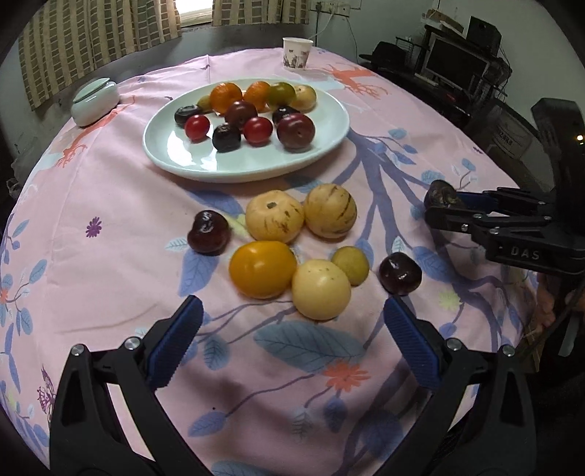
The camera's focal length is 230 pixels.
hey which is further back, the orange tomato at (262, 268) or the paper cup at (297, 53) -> The paper cup.
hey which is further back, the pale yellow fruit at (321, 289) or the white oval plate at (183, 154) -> The white oval plate.
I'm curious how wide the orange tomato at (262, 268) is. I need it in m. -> Approx. 0.042 metres.
